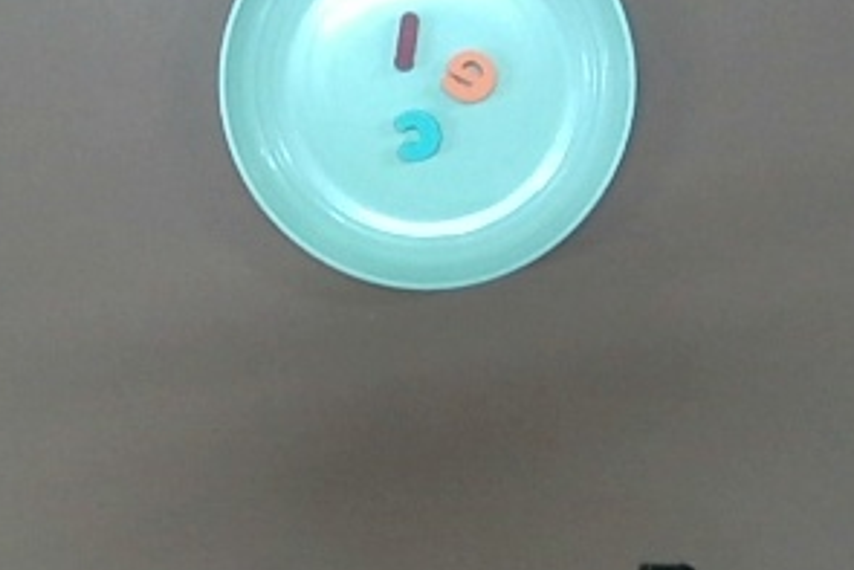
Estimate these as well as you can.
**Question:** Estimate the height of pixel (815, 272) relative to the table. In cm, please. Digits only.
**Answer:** 0.0

